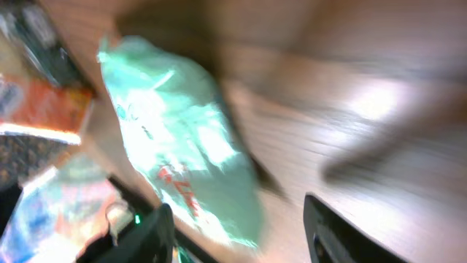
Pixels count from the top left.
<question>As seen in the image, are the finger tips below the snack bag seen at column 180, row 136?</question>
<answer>yes</answer>
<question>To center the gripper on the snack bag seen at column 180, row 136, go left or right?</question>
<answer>left</answer>
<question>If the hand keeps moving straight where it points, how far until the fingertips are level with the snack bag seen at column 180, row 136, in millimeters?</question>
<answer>33 millimeters</answer>
